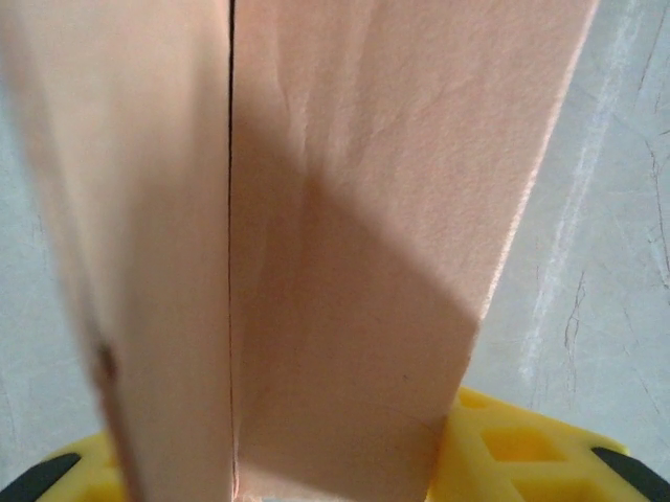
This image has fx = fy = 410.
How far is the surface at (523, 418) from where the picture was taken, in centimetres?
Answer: Roughly 7.3 centimetres from the viewpoint.
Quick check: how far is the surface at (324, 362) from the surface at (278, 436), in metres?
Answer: approx 0.020 metres
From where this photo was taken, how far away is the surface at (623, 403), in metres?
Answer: The depth is 0.170 metres.
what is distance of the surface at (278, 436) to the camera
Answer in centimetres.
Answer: I'd say 7.8 centimetres.
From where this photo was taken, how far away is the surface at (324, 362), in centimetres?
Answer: Somewhere near 7.0 centimetres.
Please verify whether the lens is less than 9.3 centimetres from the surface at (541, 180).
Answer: no
